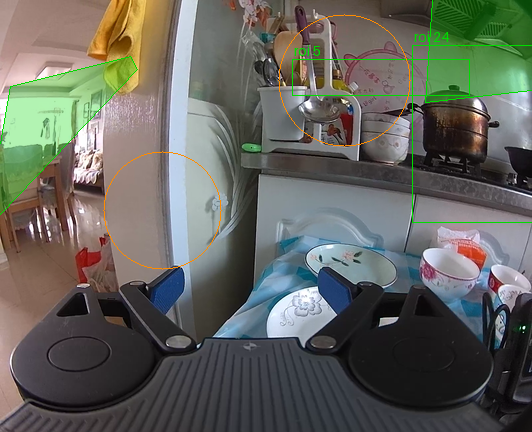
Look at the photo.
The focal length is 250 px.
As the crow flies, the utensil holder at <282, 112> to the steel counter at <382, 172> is 0.250 m.
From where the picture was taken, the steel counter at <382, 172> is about 0.474 m away.
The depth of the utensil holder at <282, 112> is 0.503 m.
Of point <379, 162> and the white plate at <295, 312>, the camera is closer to the white plate at <295, 312>.
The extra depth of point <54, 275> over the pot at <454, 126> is 0.724 m.
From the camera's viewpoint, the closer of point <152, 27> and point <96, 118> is point <152, 27>.
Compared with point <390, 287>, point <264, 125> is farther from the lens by 0.182 m.
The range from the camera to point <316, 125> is 0.527 m.
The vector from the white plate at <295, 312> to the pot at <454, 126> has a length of 0.672 m.
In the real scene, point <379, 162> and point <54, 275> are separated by 1.866 m, point to point.
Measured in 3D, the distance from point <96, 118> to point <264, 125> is 4.707 m.
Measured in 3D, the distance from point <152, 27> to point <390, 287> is 0.665 m.
